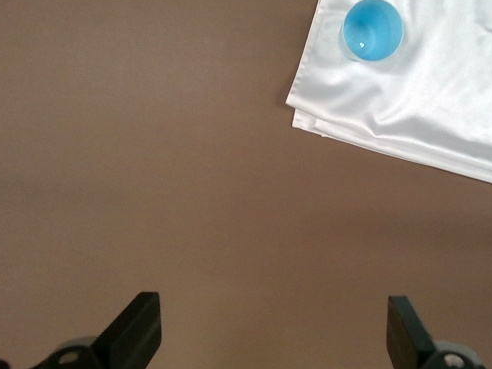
**How wide must the gripper open to fit around the blue cup (centimeters)? Roughly is fine. Return JSON.**
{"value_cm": 8}

